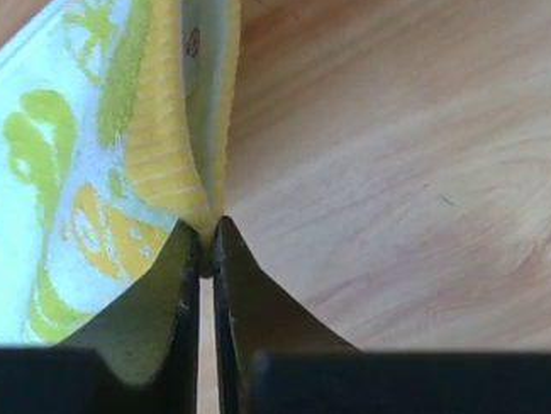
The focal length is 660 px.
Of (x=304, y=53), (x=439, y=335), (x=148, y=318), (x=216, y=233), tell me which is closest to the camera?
(x=148, y=318)

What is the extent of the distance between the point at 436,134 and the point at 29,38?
5.97 inches

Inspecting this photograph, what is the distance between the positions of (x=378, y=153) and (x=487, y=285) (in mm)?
55

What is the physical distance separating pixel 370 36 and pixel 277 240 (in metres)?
0.079

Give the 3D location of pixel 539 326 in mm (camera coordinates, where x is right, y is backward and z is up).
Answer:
(83, -220, -37)

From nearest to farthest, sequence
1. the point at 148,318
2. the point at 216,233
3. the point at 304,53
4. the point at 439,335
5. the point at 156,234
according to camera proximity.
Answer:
the point at 148,318 → the point at 216,233 → the point at 156,234 → the point at 304,53 → the point at 439,335

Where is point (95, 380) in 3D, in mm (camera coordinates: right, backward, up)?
(-10, -38, -10)

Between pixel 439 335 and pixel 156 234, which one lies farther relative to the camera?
pixel 439 335

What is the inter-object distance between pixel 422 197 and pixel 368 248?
2.6 cm

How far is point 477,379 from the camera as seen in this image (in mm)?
35

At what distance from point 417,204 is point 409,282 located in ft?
0.094

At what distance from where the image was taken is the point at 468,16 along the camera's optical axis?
0.189 metres

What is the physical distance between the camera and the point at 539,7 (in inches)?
7.20

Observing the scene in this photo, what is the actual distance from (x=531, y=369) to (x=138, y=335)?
5.9 centimetres

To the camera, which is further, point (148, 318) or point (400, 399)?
point (148, 318)

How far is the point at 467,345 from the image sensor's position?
0.756 ft

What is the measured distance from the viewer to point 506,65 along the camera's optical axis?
0.628 feet

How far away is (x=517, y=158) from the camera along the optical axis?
0.659ft

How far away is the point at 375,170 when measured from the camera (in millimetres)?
216

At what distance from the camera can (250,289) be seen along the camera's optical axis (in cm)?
10.5

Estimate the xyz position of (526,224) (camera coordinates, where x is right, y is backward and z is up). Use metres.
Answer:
(0.076, -0.208, -0.005)

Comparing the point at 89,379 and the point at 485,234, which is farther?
the point at 485,234

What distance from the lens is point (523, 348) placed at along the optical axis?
0.736ft
